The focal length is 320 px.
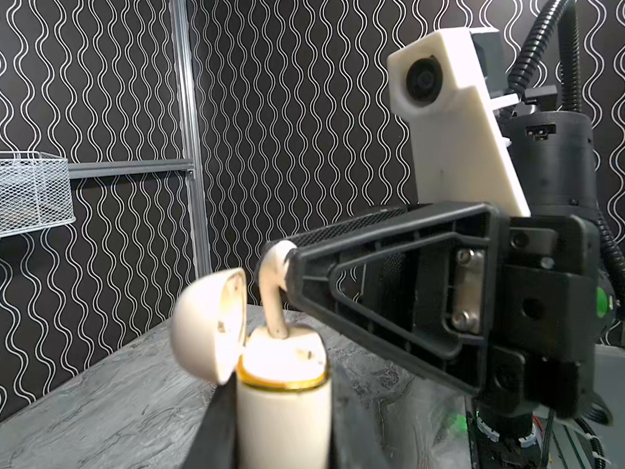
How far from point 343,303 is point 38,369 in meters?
0.79

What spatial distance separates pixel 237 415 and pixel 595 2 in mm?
830

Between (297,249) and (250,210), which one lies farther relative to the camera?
(250,210)

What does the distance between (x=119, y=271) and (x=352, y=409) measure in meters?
0.86

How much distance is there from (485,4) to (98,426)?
3.256ft

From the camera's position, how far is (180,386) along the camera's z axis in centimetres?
61.3

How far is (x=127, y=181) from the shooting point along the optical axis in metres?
0.78

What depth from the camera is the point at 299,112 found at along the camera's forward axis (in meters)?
0.81

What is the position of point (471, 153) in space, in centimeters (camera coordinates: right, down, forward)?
(7.1, -3.5, 14.9)

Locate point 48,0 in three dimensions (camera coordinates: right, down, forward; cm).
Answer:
(-54.9, -45.2, 58.4)

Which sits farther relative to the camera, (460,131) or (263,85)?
(263,85)

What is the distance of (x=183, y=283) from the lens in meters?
0.98

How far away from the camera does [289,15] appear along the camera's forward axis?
76.3cm

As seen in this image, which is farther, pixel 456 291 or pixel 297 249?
pixel 456 291

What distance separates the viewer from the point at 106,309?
2.452 ft

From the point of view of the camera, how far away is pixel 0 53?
0.52 meters

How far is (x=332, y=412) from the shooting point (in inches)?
3.13

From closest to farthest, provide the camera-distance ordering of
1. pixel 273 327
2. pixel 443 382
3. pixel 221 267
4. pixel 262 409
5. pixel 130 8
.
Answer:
1. pixel 262 409
2. pixel 273 327
3. pixel 443 382
4. pixel 130 8
5. pixel 221 267

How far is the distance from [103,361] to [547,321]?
2.686ft

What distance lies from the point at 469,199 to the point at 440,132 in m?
0.03

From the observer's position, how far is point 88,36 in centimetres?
66.3

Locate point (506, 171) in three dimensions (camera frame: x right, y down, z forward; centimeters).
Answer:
(8.2, -2.6, 14.2)

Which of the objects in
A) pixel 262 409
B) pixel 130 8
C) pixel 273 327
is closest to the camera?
pixel 262 409
